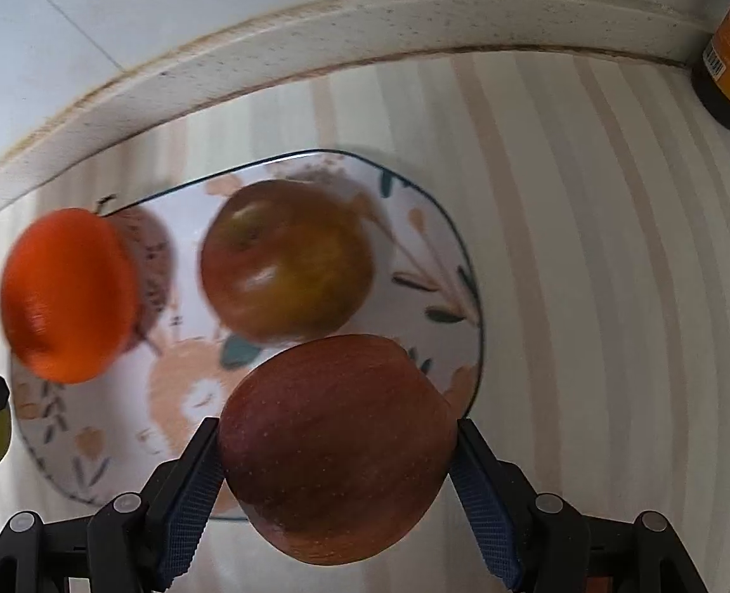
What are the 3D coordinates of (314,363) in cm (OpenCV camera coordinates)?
(-1.3, 1.7, 9.9)

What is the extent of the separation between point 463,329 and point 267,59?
184 mm

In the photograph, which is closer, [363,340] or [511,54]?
[363,340]

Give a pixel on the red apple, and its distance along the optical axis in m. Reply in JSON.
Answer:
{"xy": [337, 451], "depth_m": 0.086}

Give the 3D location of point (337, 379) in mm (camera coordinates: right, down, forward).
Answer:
(-7, 20, 94)

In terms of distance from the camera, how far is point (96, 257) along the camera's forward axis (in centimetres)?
13.6

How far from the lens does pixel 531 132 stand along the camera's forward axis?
187mm

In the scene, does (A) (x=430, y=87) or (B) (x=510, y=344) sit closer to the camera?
(B) (x=510, y=344)

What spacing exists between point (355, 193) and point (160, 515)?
0.474ft

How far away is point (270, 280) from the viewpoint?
0.125 metres

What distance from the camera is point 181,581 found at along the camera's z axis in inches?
6.40

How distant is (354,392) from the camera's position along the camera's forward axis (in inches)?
3.63

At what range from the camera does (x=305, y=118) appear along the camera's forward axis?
205mm

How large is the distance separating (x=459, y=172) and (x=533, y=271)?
0.198 ft

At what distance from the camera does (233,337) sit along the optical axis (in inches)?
7.02

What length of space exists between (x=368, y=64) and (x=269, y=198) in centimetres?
13.8

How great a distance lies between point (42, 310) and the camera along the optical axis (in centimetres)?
12.2

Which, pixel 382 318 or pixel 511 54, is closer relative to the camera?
pixel 382 318
